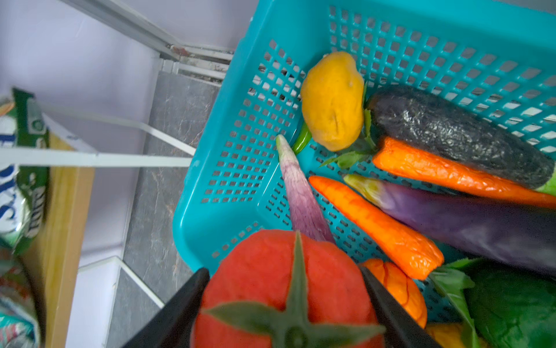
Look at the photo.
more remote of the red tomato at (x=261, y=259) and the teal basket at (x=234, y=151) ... teal basket
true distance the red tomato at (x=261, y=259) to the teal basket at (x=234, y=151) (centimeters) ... 15
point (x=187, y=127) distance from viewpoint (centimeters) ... 34
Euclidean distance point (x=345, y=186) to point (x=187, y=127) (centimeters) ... 28
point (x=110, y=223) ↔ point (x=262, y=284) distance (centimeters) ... 49
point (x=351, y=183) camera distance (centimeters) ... 21
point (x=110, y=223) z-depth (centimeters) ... 40
